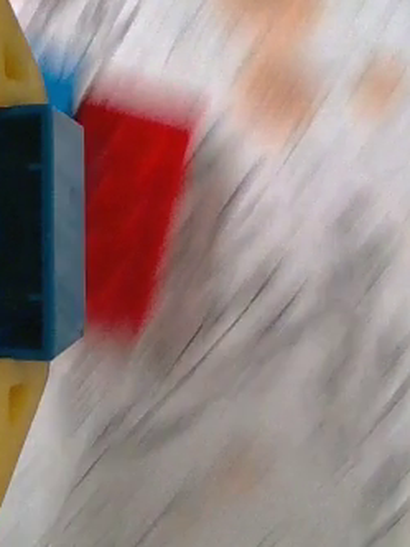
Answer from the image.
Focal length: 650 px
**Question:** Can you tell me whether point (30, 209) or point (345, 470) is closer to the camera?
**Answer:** point (30, 209)

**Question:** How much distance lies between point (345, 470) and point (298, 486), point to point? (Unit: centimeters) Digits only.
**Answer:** 1.5

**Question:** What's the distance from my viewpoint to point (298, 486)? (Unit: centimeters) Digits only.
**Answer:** 18.5

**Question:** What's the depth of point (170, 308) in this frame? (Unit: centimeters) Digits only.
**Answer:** 19.0

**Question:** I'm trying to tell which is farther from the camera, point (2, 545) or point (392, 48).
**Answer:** point (392, 48)

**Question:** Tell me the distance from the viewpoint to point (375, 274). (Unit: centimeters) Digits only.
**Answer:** 20.3

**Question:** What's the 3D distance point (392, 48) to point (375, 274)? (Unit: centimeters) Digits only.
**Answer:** 8.5

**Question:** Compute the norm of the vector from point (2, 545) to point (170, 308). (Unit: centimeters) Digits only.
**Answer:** 7.4

